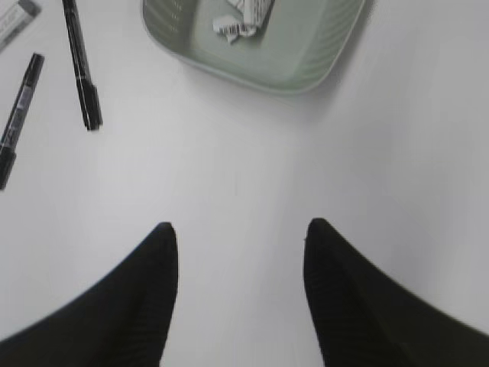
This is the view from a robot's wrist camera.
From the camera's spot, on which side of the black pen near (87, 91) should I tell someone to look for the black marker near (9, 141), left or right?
left
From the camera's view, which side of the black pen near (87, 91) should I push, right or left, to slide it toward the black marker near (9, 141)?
right
